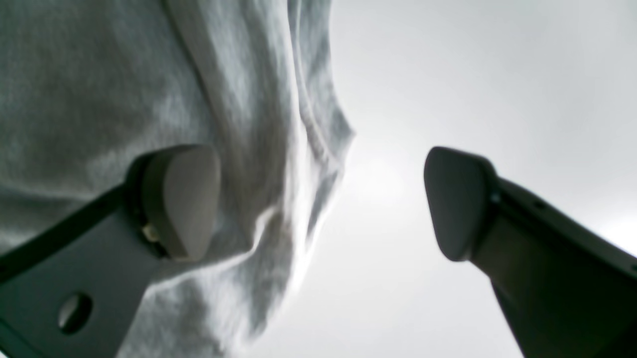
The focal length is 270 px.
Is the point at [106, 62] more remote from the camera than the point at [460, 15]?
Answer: nope
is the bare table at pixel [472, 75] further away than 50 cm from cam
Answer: nope
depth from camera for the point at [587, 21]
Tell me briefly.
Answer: 23.3 cm or so.
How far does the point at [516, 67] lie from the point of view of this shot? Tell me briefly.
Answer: Estimated at 22.7 cm.
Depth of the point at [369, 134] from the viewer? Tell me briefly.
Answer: 21.4 cm from the camera.
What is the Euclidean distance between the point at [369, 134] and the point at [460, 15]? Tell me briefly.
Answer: Just about 11.6 cm.
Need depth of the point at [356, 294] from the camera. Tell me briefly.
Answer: Approximately 23.4 cm.
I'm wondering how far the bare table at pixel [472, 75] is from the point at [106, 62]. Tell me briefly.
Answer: approx 24.7 cm
